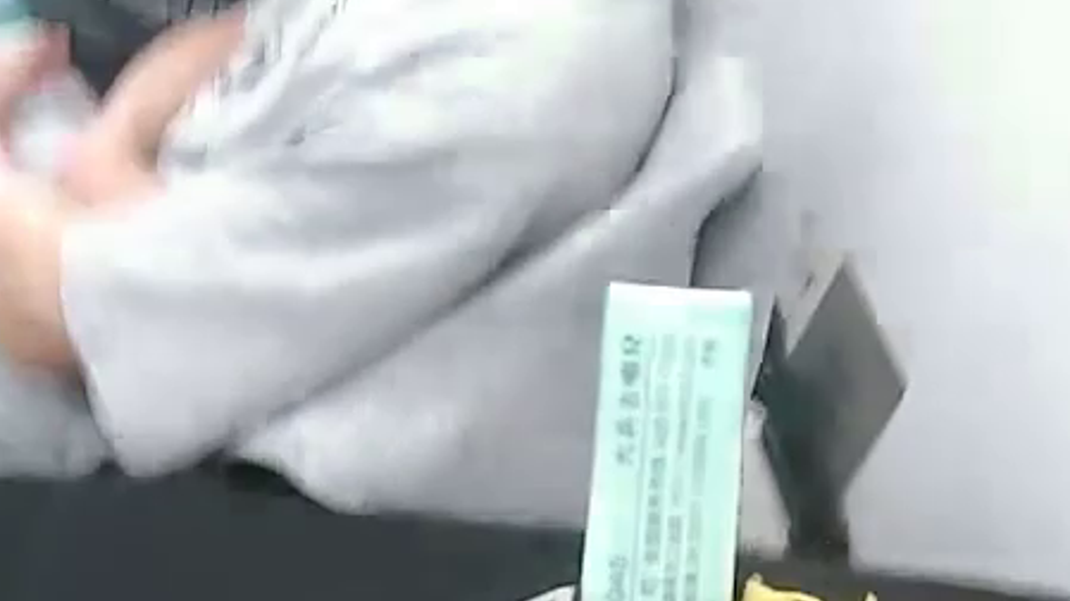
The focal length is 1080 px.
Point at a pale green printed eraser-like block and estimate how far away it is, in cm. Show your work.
Location: (666, 540)
Endpoints: (583, 570), (733, 581)
Span in the image = sqrt((733 - 583)^2 + (581 - 570)^2) = 150 px
True span ≈ 1.6 cm
Depth = focal length * true span / span in the image = 1080 * 1.6 / 150 = 11.5 cm
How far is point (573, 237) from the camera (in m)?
0.579
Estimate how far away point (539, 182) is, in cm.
57.2
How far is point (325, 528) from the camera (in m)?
0.506
